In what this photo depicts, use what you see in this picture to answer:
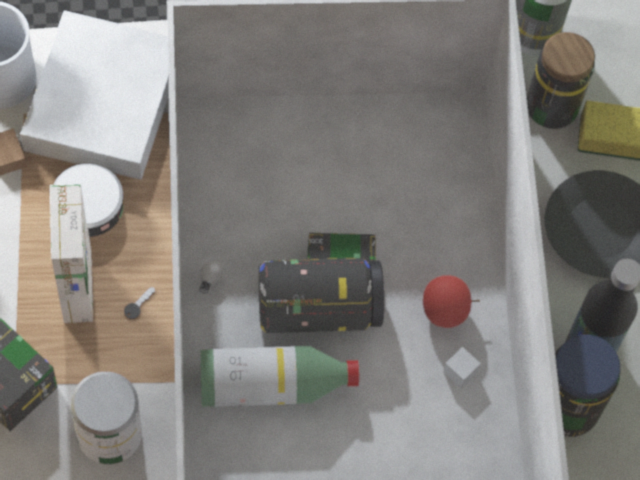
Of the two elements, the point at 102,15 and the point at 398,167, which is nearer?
the point at 398,167

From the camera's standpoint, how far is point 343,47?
7.316 feet

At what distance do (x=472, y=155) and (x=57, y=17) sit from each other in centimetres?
136.4

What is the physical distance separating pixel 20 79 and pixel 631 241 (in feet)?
2.522

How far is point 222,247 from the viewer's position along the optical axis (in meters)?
2.239

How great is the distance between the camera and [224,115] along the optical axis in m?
2.314

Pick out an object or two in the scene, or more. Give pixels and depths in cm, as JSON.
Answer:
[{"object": "key", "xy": [136, 306], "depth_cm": 220.1}, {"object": "block", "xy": [461, 367], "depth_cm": 215.9}]

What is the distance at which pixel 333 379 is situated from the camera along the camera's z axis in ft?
6.972

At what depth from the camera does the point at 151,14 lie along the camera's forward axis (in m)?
3.466

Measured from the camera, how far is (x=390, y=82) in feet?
7.590

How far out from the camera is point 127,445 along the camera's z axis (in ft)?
6.833

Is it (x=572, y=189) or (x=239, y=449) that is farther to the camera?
(x=572, y=189)

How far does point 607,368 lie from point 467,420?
19.5 cm

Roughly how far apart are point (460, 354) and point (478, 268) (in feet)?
0.424

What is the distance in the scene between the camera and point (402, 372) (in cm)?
218.4

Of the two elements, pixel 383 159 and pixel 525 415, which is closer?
pixel 525 415

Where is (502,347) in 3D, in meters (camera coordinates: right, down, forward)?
(0.216, 0.127, 2.203)

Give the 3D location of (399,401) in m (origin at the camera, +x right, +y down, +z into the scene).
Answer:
(0.092, 0.188, 2.168)
